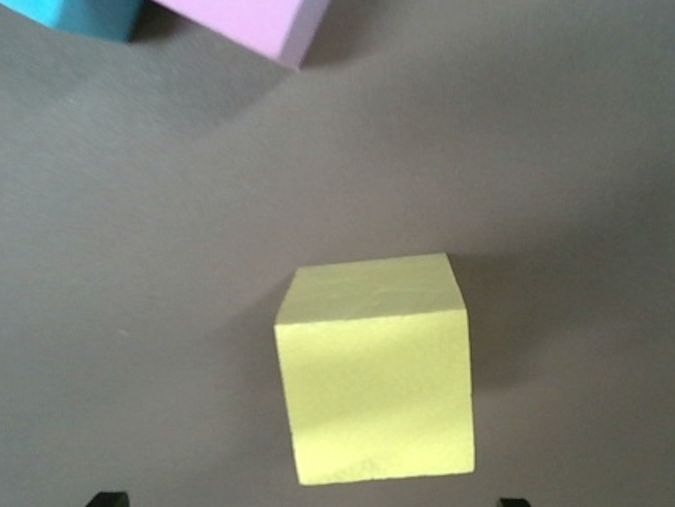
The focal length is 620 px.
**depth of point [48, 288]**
approximately 25.7 cm

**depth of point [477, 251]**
approximately 24.7 cm

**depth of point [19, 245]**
approximately 25.2 cm

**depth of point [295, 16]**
approximately 17.3 cm

